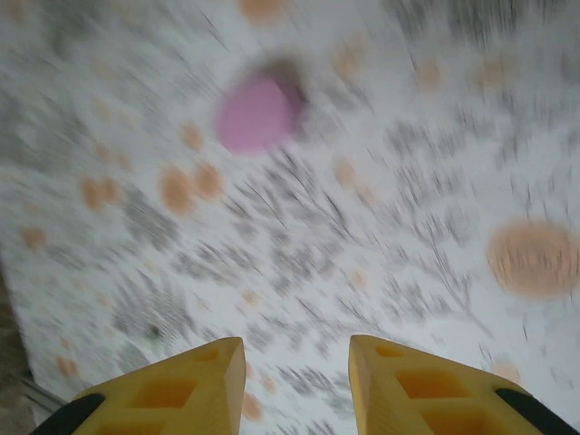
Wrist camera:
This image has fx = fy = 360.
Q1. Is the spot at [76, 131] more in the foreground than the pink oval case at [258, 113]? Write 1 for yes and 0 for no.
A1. 0

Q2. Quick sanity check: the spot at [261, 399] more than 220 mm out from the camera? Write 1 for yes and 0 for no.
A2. 1

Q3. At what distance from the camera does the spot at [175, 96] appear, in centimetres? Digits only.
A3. 28.1

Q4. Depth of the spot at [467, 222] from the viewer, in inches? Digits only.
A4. 7.1

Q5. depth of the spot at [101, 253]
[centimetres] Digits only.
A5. 40.1

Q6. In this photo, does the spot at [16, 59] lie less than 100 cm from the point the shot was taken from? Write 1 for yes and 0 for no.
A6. 1

